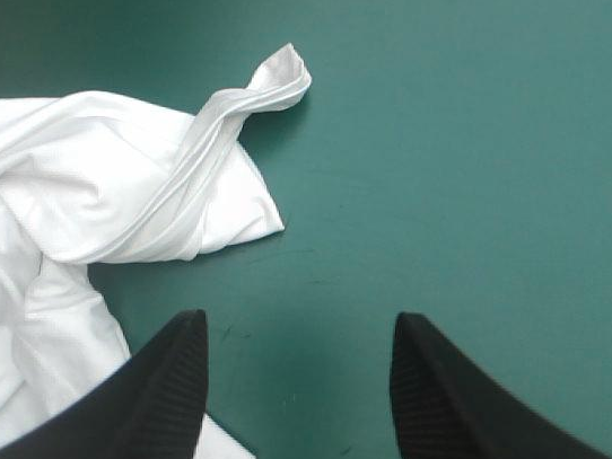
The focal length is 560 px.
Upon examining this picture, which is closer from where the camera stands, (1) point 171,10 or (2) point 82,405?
(2) point 82,405

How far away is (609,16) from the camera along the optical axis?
16.21 inches

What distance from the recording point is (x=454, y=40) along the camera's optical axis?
16.00 inches

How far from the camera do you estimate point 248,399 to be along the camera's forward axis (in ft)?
1.164

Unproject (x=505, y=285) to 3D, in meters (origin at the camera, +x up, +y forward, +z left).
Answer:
(-0.037, 0.371, -0.130)

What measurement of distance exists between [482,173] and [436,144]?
0.037 metres

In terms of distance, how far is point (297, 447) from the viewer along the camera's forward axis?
0.350 metres

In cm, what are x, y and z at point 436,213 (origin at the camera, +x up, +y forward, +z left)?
(1.1, 38.0, -8.8)

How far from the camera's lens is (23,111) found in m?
0.378

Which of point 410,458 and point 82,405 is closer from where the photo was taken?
point 82,405

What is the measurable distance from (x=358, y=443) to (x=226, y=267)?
0.450 ft

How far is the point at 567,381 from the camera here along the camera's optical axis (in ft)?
1.176

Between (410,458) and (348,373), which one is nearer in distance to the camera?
(410,458)

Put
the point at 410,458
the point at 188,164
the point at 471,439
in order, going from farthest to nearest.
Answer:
1. the point at 188,164
2. the point at 410,458
3. the point at 471,439

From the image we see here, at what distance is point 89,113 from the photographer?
0.380 m

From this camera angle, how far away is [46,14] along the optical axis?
406 mm

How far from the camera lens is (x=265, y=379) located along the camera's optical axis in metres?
0.357

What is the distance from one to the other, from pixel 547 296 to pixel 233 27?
11.28 inches

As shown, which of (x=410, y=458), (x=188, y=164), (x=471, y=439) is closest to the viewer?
(x=471, y=439)

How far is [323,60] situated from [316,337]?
0.197m

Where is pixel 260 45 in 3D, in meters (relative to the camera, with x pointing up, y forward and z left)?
(0.135, 0.403, 0.033)

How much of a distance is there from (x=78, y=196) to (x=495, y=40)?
1.016 feet

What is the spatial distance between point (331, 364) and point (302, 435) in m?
0.046
